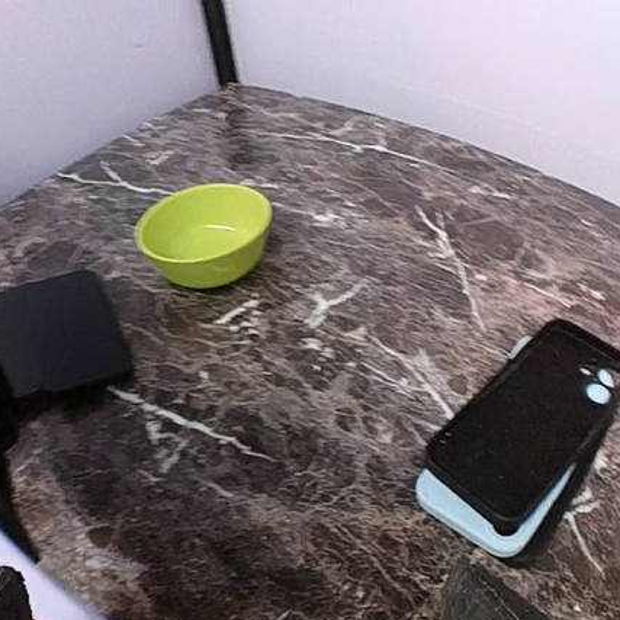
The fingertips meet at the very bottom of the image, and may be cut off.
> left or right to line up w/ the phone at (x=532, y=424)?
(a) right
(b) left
(a) right
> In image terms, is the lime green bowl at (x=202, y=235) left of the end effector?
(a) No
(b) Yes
(b) Yes
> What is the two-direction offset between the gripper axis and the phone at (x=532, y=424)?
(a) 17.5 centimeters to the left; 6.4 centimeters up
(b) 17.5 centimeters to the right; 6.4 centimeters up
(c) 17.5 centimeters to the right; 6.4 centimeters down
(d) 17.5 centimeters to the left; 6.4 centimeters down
(c) 17.5 centimeters to the right; 6.4 centimeters down
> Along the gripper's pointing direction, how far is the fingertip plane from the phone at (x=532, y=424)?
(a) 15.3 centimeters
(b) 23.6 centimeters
(a) 15.3 centimeters
